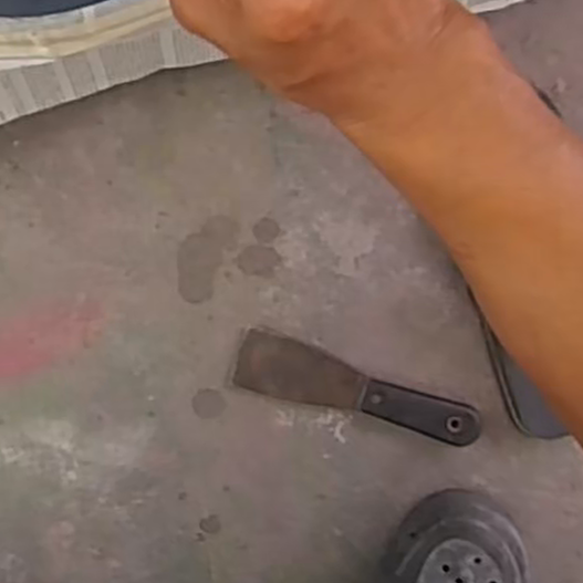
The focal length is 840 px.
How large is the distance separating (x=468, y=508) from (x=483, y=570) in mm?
46

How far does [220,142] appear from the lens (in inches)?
25.86

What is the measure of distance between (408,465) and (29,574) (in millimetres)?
321

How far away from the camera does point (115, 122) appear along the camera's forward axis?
0.649 meters

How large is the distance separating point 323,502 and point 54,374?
0.789 ft

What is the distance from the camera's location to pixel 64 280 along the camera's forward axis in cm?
65.5

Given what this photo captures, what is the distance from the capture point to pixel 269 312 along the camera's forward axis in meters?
0.672

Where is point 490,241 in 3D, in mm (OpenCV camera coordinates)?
(73, -18, 320)

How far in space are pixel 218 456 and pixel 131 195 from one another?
0.220m

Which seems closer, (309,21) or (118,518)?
(309,21)

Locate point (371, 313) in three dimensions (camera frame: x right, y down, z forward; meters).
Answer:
(0.063, 0.018, 0.687)

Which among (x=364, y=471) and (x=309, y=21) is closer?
(x=309, y=21)

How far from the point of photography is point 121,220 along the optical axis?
25.88 inches

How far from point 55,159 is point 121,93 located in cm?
7.2

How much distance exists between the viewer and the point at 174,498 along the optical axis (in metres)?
0.676

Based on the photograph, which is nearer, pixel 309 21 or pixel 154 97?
pixel 309 21

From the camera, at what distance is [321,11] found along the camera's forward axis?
24.6 cm

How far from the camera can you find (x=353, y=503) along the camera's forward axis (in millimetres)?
692

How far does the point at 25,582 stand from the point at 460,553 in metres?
0.345

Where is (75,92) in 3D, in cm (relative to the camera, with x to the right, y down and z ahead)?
(-15.1, -13.9, 58.0)

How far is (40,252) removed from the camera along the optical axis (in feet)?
2.139
